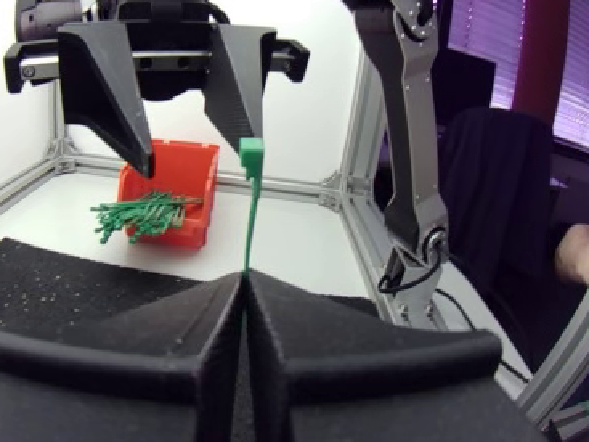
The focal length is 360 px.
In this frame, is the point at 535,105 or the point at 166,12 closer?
the point at 166,12

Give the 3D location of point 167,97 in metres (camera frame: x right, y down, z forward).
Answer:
(-0.068, -0.067, 0.181)

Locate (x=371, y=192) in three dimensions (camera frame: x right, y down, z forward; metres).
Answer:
(0.174, -0.062, 0.807)

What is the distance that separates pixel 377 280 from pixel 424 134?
0.23 metres

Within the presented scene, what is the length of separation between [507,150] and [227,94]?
1.06 meters

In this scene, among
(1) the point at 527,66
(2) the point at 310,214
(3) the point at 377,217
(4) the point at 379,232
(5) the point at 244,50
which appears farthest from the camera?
(1) the point at 527,66

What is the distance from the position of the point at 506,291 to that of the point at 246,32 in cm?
135.8

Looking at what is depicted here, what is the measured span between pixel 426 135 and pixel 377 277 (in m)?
0.23

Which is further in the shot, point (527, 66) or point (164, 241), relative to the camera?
point (527, 66)

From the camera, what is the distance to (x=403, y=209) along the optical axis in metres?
0.44

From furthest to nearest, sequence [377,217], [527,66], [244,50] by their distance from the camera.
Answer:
[527,66] > [377,217] > [244,50]

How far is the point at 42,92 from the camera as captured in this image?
25.64 inches

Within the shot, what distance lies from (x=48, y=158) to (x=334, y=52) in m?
0.71

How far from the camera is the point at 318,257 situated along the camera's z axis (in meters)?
0.61

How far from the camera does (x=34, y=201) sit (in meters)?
0.60

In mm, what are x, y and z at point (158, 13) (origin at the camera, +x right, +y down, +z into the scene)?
(-64, -100, 146)

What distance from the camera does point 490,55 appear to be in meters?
2.27

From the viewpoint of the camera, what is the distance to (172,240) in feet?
1.83

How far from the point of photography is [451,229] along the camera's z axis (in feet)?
3.39

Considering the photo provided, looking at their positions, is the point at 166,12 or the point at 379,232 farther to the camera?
the point at 379,232

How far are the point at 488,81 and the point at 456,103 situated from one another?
0.23 metres

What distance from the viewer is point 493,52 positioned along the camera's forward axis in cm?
226.3

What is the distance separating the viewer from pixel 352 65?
0.74 meters
